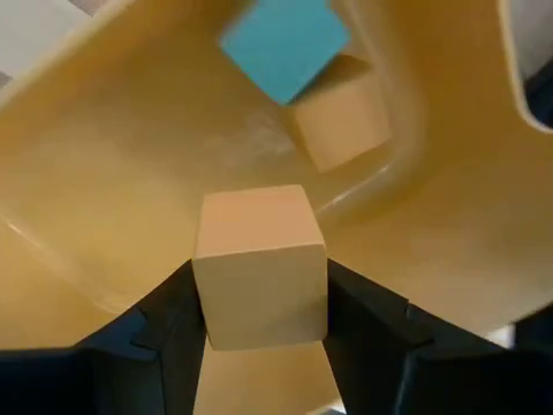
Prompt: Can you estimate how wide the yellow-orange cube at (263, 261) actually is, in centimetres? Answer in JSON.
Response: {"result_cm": 3.0}

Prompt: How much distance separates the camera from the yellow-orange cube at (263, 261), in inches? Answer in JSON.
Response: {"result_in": 3.3}

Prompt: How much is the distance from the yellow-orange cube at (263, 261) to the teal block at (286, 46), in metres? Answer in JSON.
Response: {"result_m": 0.069}

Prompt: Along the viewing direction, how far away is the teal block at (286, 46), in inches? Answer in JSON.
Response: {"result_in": 4.5}

